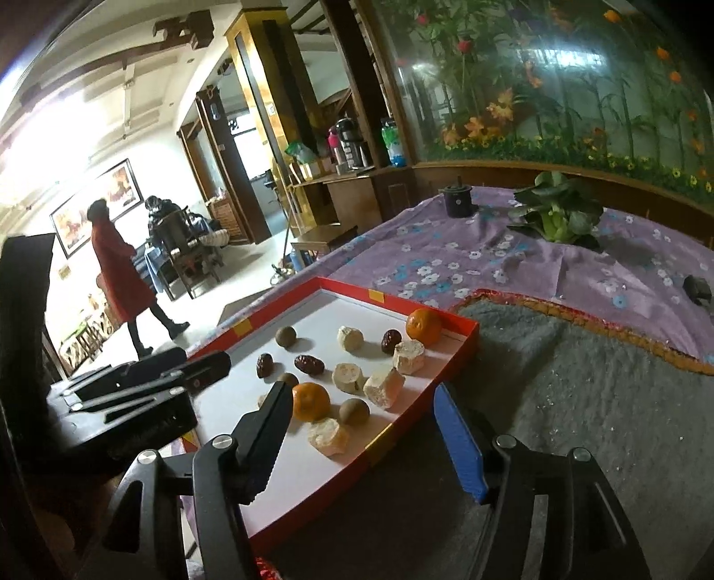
So how far away from us is point column 137, row 378 in this picture? Answer in centimetres. Tell me briefly. -> Estimated at 14.0 cm.
Point column 530, row 296 and point column 320, row 217: which of them is farther from the lens? Tell me briefly. -> I think point column 320, row 217.
Compute the depth of point column 493, row 243 in camera coordinates. Answer in centimetres. Tell me briefly. -> Looks like 40.8 cm.
What is the Euclidean distance between point column 493, row 243 and point column 367, row 269? Answer in centimetres. Tell me briefly. -> About 21.7 cm.
Measure how far point column 324, row 497 and point column 332, row 423 are from each other. Answer in centimetres. Tell me briefly. -> It's about 5.8 cm.
What's the distance from my viewpoint to point column 332, row 423? Answer in centimetres. Tell me briefly. -> Looks like 19.3 cm.
Please report the distance between the lens and point column 324, row 497. Answer in centimetres. Tell me briefly. -> 14.9 cm, roughly.
